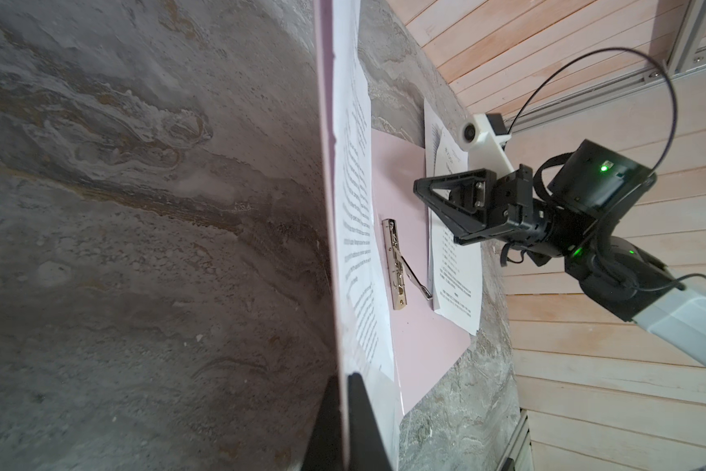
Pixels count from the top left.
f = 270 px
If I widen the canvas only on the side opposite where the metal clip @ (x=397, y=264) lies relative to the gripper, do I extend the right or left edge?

Left.

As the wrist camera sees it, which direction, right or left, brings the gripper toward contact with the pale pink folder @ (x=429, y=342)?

Right.

